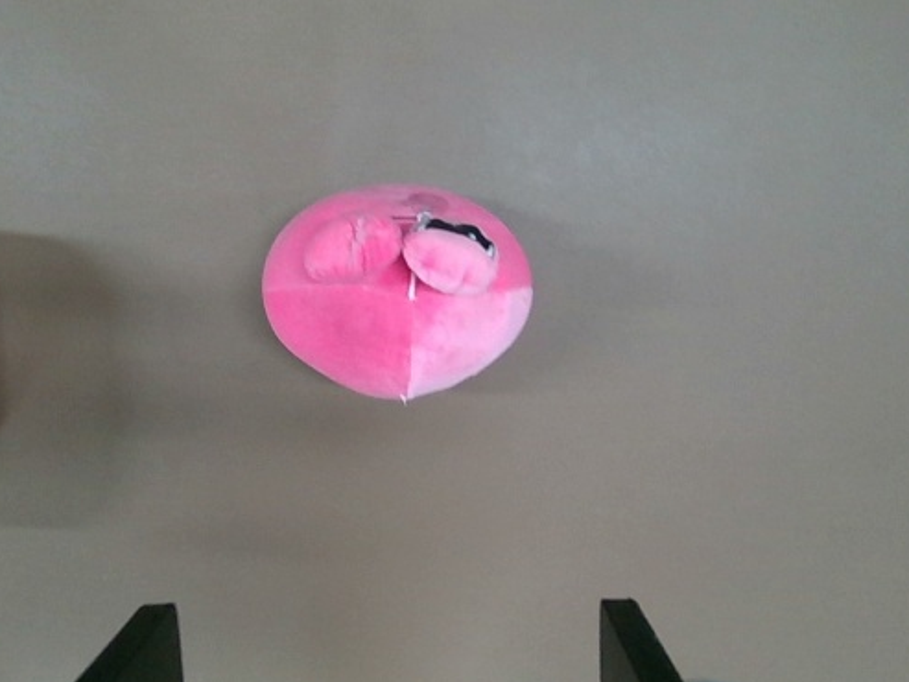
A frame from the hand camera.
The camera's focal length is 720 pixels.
forward distance from the jaw tips along the gripper's pointing direction to the pink plush: 272 mm
